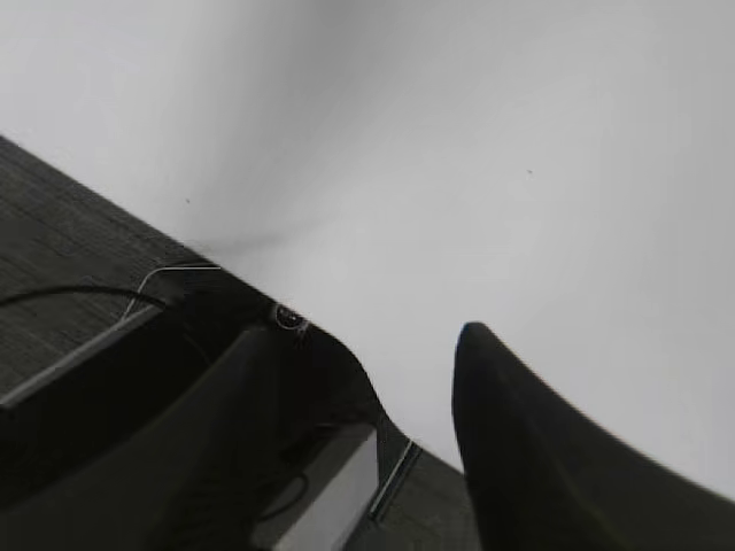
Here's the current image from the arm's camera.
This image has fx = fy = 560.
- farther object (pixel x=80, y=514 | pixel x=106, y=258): pixel x=106, y=258
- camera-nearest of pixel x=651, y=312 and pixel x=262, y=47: pixel x=651, y=312
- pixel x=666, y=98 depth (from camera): 24.7 cm
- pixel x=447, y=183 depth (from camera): 26.4 cm
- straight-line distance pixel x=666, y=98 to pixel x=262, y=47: 19.2 cm
